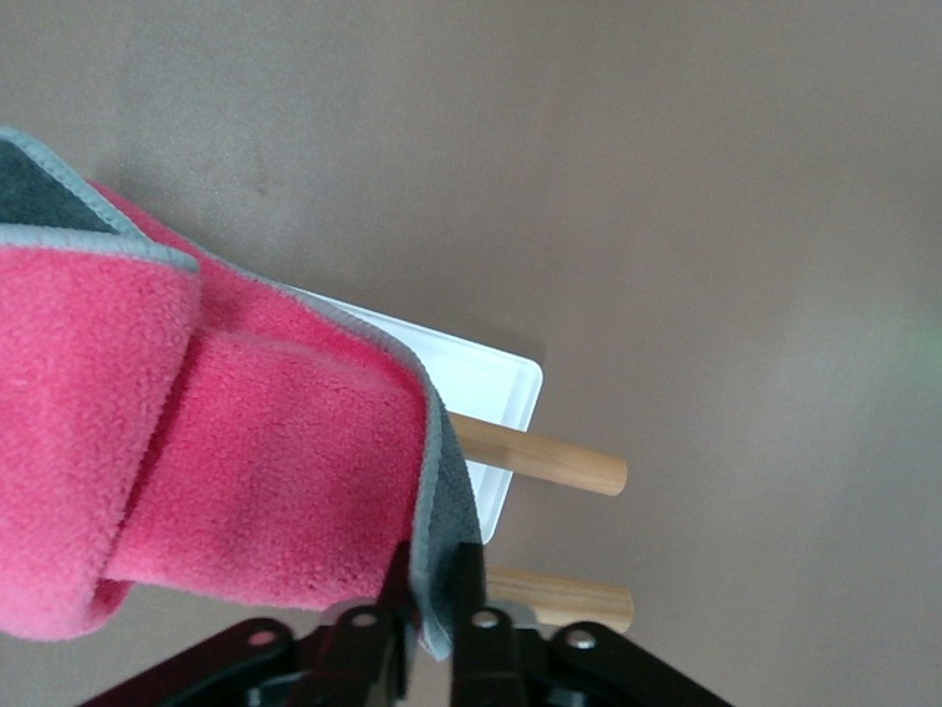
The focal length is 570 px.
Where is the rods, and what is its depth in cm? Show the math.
Pixel: (545, 458)
Endpoints: (531, 476), (541, 436)
Size in the image = sqrt((541 - 531)^2 + (476 - 436)^2) = 41 px
Actual size: about 1.5 cm
Distance from the camera = focal length * actual size / size in the image = 570 * 1.5 / 41 = 20.9 cm
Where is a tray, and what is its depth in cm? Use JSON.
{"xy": [473, 377], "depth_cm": 29.8}
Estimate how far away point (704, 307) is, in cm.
33.8
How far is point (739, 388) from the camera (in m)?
0.353
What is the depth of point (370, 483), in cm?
15.7
